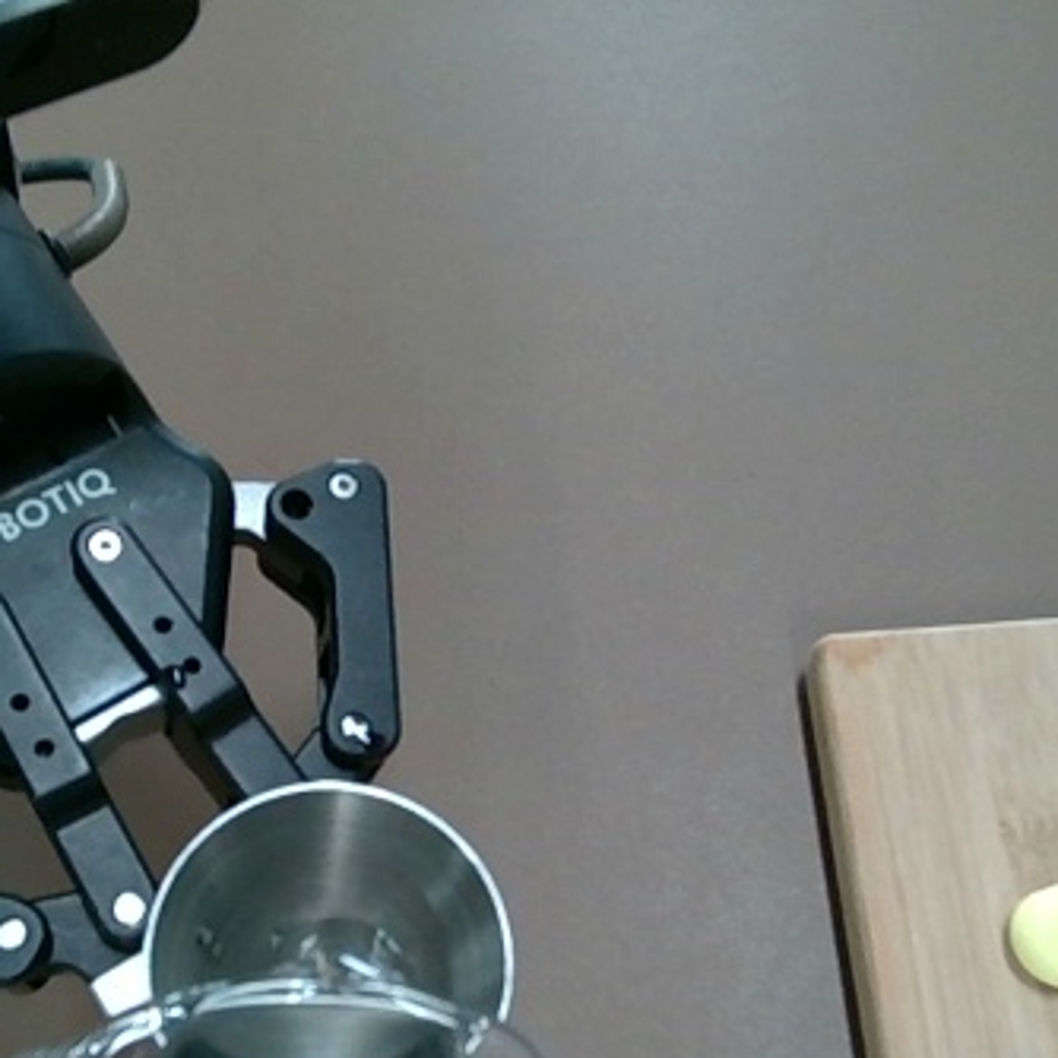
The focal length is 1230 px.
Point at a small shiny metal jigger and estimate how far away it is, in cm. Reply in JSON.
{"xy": [334, 882], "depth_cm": 18.7}
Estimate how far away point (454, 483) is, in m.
0.363
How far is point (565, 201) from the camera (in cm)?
40.1
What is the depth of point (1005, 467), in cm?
34.3
